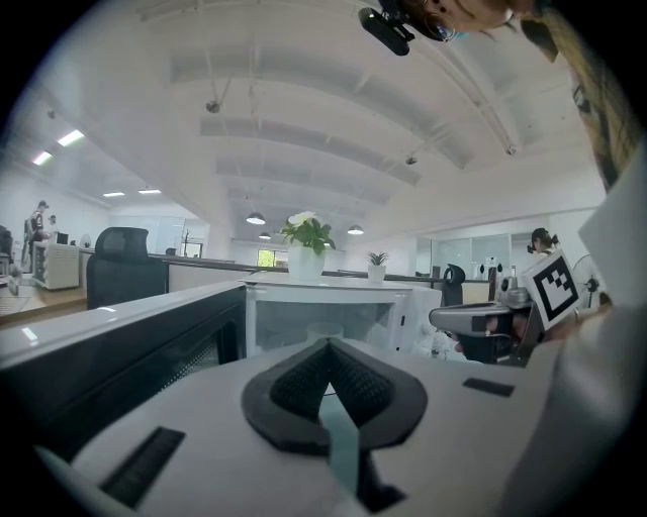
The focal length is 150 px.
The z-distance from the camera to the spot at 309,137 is 269.7 centimetres.
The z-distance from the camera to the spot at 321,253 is 31.8 centimetres.
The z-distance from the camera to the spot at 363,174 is 366.8 centimetres.
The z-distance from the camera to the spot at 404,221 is 426.1 centimetres.
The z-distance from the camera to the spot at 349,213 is 543.9 centimetres.
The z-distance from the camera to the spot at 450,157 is 224.3 centimetres.
